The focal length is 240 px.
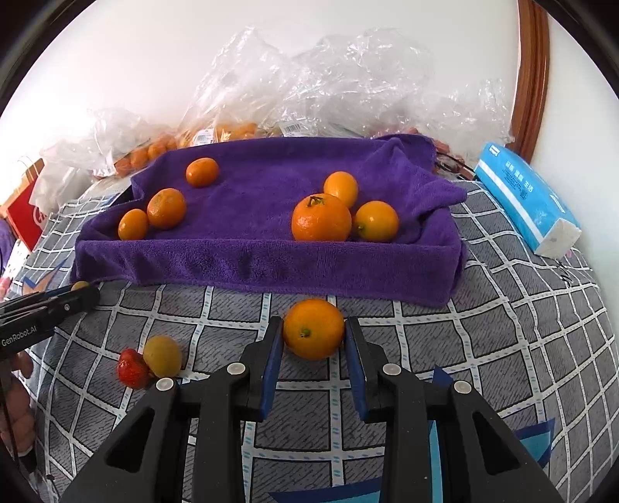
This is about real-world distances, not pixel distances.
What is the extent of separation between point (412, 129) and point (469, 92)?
165 mm

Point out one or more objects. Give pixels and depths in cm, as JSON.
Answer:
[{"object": "orange", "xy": [313, 329], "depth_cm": 10.4}, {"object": "purple towel tray", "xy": [266, 266], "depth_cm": 14.3}, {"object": "patterned cloth", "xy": [503, 309], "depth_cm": 12.6}]

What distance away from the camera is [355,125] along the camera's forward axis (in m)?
0.294

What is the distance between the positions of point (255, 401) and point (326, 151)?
0.285m

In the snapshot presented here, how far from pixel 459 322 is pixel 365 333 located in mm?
66

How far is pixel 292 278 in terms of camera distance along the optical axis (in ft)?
0.484

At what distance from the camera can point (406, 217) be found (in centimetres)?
18.1

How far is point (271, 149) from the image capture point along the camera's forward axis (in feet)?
0.918

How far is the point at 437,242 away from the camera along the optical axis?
152mm

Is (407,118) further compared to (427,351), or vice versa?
(407,118)

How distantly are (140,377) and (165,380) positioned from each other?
0.063 m

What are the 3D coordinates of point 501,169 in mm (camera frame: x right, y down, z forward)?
(232, -117, 208)

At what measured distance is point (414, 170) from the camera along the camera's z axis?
0.682ft

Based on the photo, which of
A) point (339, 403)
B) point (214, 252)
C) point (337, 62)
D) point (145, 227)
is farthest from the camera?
point (337, 62)

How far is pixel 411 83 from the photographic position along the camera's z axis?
8.53 inches

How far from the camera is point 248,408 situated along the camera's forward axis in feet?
0.208

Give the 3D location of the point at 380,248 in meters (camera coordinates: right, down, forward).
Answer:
(0.039, -0.009, 0.135)

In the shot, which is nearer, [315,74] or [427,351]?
[427,351]
